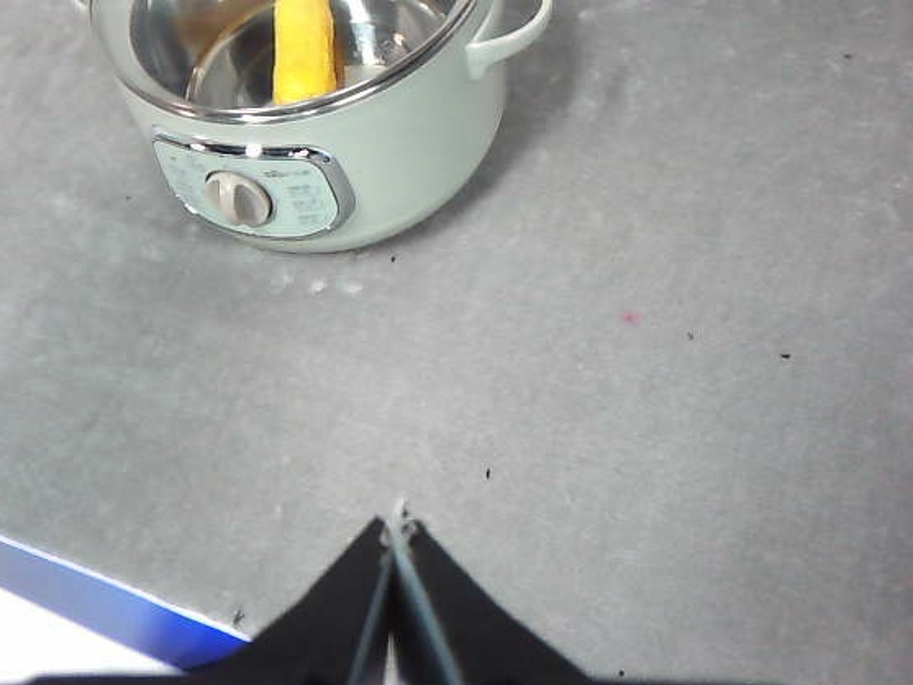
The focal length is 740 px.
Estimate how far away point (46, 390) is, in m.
0.490
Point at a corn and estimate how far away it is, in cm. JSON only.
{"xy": [304, 51], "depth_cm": 47.5}
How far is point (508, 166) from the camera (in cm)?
51.6
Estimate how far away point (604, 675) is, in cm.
36.9
